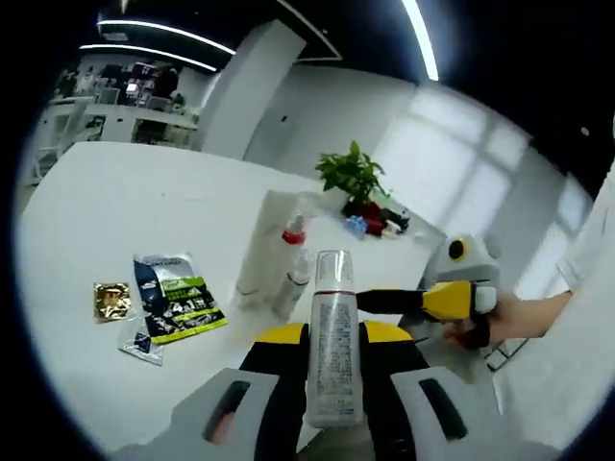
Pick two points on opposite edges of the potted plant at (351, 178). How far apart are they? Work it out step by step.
Real size ≈ 29.0 cm
Opposite edges: (342, 155), (362, 205)
Size in pixels = √((362 − 342)² + (205 − 155)²) = 54 px
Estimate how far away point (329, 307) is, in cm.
11.0
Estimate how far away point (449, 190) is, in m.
1.92
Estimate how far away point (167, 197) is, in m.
0.40
